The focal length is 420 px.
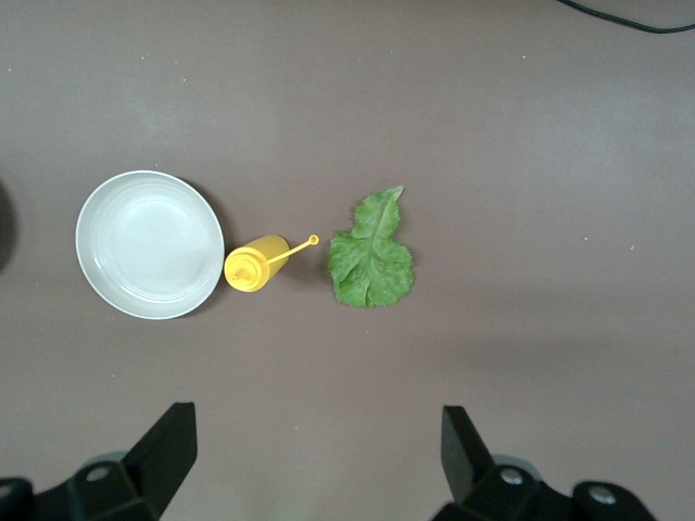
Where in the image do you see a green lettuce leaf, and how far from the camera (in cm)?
[371,255], 55.5 cm

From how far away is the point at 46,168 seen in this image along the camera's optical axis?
0.562 meters

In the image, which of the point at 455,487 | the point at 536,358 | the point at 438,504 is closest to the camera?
the point at 455,487

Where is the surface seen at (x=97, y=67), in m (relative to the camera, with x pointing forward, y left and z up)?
(0.538, 0.327, 0.252)

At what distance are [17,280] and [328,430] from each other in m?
0.493

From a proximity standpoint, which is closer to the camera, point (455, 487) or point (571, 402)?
point (455, 487)

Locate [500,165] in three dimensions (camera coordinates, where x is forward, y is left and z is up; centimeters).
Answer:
(54.7, -19.5, 12.6)

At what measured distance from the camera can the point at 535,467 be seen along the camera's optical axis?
0.621 meters

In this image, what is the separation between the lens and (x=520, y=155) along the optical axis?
0.544 m

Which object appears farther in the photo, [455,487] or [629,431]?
[629,431]

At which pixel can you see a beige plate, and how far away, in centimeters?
[150, 244], 57.2 centimeters

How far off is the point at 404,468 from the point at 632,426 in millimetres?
338

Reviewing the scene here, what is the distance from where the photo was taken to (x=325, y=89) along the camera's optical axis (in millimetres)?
536

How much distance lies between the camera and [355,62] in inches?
20.83

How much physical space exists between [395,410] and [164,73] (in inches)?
21.93

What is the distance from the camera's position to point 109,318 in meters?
0.597

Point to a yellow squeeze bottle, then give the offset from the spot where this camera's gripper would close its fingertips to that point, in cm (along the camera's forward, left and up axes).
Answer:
[255, 264], offset (25.8, 8.4, 5.8)

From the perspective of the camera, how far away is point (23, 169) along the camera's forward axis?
56.3 centimetres

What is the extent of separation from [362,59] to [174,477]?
0.517 m

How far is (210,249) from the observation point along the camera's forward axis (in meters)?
0.568
